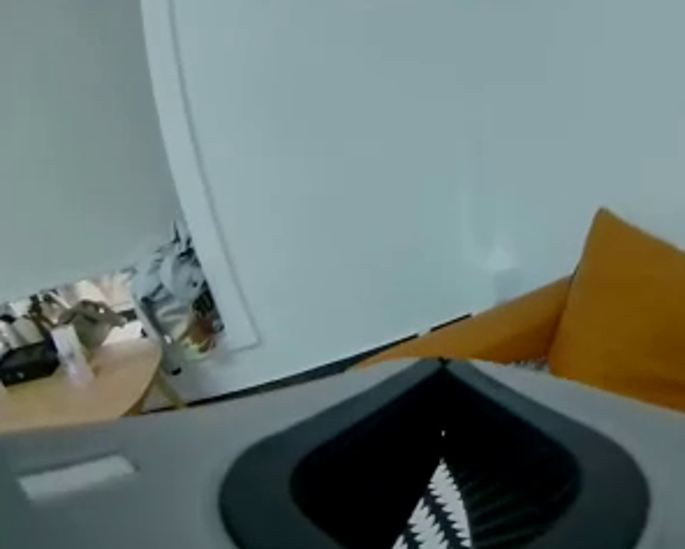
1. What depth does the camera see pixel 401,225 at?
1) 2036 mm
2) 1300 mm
2
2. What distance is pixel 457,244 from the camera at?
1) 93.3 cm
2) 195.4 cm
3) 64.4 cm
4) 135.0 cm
4
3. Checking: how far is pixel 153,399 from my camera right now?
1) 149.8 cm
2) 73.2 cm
1
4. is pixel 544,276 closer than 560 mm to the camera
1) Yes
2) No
2
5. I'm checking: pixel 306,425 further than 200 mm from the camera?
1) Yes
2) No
2
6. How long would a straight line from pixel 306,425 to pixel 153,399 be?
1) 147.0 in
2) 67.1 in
2
